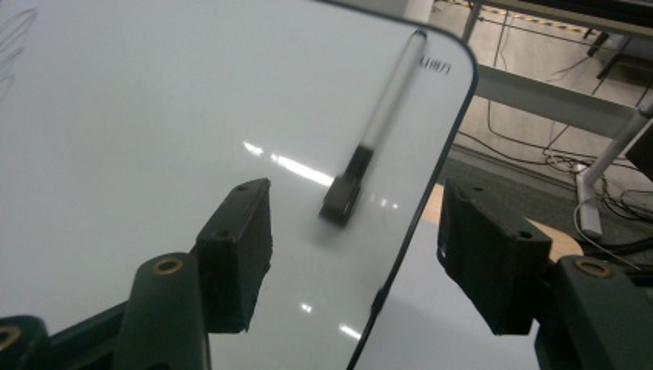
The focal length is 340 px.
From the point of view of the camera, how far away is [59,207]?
233 millimetres

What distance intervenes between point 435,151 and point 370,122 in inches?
1.56

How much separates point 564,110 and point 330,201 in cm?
170.9

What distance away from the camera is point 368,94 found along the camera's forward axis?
19.7 cm

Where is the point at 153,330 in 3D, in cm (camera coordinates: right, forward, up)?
(-2.6, 5.1, -2.2)

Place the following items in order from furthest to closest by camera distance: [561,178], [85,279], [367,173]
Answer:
[561,178], [85,279], [367,173]

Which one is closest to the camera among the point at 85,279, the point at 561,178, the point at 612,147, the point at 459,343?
the point at 85,279

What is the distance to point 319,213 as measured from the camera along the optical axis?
18.8cm

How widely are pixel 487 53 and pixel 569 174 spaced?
103.6 centimetres

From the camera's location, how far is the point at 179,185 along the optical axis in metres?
0.21

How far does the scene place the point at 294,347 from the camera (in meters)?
0.18

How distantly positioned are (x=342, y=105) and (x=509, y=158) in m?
1.79

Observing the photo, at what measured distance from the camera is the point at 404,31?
20.0 cm

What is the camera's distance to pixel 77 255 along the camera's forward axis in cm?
22.0

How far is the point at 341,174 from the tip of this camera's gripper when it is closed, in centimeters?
8.0

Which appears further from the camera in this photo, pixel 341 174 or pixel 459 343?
pixel 459 343

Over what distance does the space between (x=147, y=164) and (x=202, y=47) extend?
89 mm

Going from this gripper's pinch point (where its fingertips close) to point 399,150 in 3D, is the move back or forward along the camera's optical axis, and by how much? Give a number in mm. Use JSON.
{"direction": "forward", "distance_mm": 75}

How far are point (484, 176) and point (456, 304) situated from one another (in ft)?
4.69

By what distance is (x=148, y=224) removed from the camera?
0.21 metres

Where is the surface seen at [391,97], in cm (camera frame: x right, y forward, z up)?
(3.8, 19.2, 5.0)

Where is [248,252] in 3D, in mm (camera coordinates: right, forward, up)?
(-18, 78, -16)

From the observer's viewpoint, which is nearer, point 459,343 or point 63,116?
point 63,116

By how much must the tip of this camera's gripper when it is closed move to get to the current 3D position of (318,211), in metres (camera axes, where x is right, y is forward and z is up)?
(-0.013, 0.077, -0.009)

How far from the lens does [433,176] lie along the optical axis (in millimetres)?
181

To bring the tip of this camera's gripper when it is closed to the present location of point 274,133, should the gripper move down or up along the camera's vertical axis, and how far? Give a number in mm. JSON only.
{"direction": "up", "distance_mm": 38}

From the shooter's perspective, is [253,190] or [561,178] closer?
[253,190]
